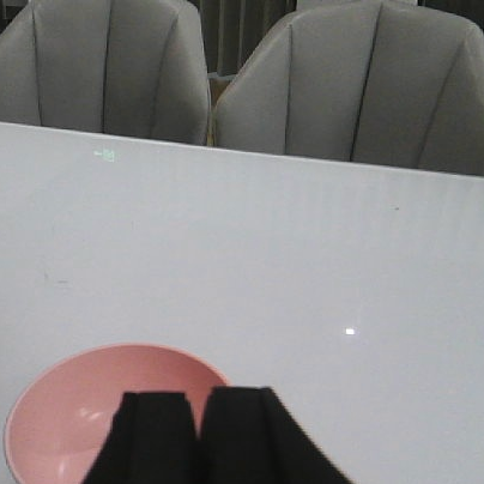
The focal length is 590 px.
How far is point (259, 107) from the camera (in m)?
1.014
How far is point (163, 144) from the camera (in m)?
0.874
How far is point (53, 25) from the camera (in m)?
1.106
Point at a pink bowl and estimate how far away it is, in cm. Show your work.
Location: (59, 422)
Edges: (10, 468), (191, 355)
Span in pixels = sqrt((191 - 10)^2 + (468 - 355)^2) = 213 px
Actual span ≈ 13.1 cm
Distance = focal length * actual span / span in pixels = 590 * 13.1 / 213 = 36.3 cm
